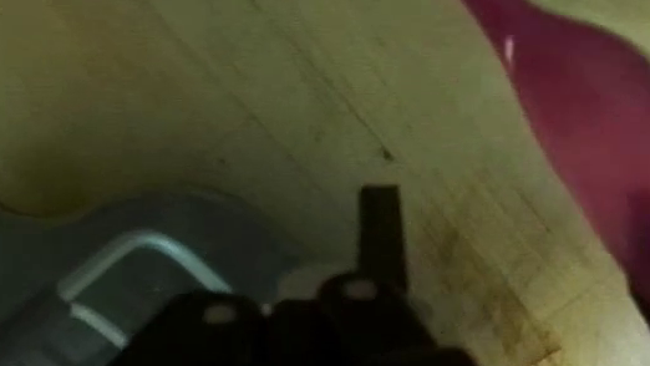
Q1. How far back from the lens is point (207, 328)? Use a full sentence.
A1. The depth of point (207, 328) is 4.5 inches.

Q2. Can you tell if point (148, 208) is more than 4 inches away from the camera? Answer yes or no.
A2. yes

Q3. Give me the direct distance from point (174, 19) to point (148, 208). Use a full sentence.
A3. The 3D distance between point (174, 19) and point (148, 208) comes to 2.0 inches.

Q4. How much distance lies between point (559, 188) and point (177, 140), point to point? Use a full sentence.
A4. The distance of point (559, 188) from point (177, 140) is about 4.2 inches.

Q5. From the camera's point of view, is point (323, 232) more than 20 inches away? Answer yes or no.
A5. no

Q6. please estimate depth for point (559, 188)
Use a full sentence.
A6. From where the picture was taken, point (559, 188) is about 9.6 inches away.

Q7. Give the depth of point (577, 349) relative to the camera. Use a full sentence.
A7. Along the camera's viewing axis, point (577, 349) is 10.4 inches out.

